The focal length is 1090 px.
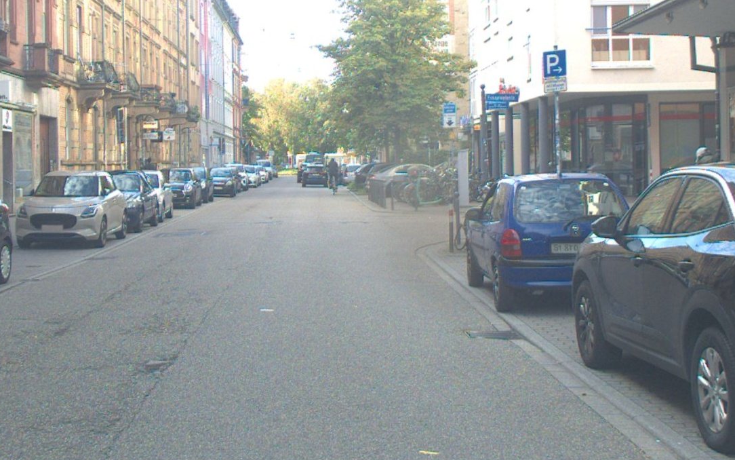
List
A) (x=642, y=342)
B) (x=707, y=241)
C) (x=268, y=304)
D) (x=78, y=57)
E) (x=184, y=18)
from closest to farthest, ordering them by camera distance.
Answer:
(x=707, y=241) → (x=642, y=342) → (x=268, y=304) → (x=78, y=57) → (x=184, y=18)

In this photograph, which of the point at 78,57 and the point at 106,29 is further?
the point at 106,29

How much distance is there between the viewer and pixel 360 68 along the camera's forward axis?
52.9m

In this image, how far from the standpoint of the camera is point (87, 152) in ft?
140

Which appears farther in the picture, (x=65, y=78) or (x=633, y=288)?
(x=65, y=78)

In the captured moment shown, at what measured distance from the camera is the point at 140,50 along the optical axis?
2214 inches

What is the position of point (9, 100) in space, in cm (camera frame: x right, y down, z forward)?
(-925, -317, 2762)

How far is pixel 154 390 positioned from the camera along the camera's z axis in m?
7.44

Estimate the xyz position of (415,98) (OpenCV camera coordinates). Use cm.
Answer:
(235, -618, 5365)

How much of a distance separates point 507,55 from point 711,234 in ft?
117

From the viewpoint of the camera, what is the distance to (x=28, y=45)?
33290 millimetres

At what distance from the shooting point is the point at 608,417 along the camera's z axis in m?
6.91

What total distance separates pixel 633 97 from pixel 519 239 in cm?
2561

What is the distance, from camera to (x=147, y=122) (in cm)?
5642

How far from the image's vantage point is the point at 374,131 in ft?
214

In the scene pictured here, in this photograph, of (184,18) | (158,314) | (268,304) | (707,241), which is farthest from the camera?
(184,18)

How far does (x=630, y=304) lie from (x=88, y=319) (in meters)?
5.77

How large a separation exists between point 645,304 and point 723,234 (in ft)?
4.39

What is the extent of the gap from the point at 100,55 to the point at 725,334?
4244 cm

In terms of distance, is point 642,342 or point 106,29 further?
point 106,29

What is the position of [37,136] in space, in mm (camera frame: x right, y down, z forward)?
(-10553, -2820, 34324)

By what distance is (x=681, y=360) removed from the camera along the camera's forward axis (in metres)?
6.81

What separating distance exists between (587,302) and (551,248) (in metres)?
2.67
